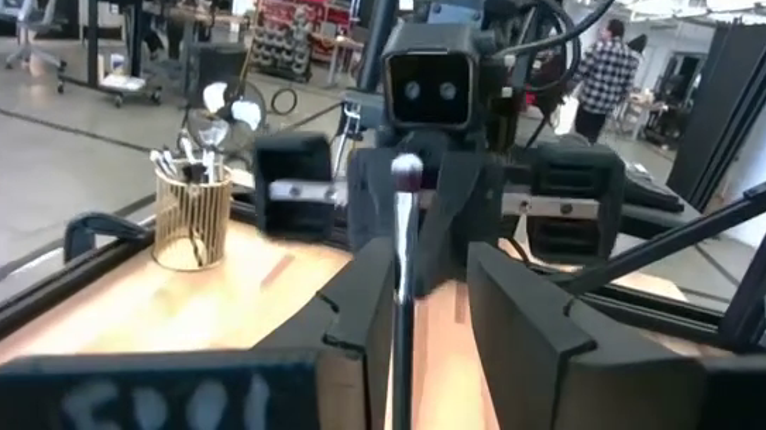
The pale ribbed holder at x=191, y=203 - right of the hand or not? no
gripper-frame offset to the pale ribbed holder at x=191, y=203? left: 22.8 cm, then down: 13.3 cm, then forward: 35.0 cm
